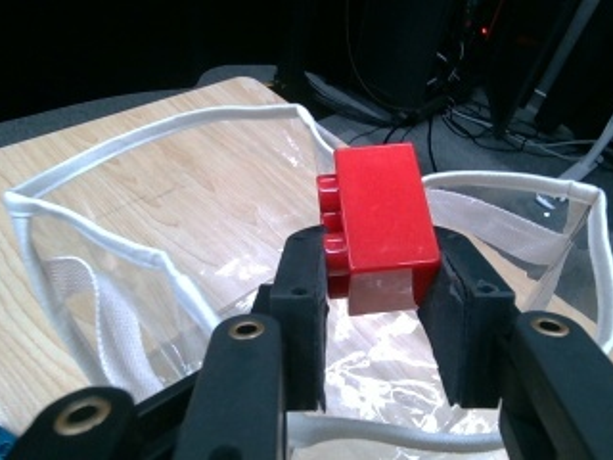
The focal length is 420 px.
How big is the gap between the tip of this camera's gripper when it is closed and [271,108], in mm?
165

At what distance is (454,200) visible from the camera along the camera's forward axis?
0.870ft

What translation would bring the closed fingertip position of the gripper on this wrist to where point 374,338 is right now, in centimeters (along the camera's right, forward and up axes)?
(4.2, 24.9, -8.8)

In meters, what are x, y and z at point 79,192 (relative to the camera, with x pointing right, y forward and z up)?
(-0.229, 0.442, 0.038)

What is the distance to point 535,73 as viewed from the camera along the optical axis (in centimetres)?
136.4

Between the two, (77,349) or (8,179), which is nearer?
(77,349)

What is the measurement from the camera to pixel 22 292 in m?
0.361

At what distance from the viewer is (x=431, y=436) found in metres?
0.094

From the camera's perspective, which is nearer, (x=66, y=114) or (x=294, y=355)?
(x=294, y=355)

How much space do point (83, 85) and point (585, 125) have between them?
1.965 meters

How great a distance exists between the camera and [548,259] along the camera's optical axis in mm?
240

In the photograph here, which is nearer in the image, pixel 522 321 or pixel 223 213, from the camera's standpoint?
pixel 522 321

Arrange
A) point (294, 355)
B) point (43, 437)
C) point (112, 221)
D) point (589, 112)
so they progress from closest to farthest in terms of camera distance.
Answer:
point (43, 437) → point (294, 355) → point (112, 221) → point (589, 112)

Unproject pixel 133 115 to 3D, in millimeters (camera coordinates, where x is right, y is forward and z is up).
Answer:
(-215, 538, 143)

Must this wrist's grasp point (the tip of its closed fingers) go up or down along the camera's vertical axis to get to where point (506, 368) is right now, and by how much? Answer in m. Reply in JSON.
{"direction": "down", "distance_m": 0.018}

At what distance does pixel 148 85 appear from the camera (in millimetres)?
1494

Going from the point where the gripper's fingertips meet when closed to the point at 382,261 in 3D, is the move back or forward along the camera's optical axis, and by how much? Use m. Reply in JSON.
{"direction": "back", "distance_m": 0.021}

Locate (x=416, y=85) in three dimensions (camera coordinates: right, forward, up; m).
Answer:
(0.416, 1.536, 0.544)

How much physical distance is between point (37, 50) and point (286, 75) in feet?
2.582

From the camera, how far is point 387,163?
0.351 feet

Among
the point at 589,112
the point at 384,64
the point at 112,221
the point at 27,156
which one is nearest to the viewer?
the point at 112,221

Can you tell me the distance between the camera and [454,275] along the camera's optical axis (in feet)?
0.269

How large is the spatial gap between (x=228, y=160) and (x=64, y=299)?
11.70 inches

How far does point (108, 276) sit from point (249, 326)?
17.2 cm

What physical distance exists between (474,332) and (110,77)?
158.0cm

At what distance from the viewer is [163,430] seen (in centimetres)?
6.3

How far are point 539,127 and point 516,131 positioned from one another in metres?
0.138
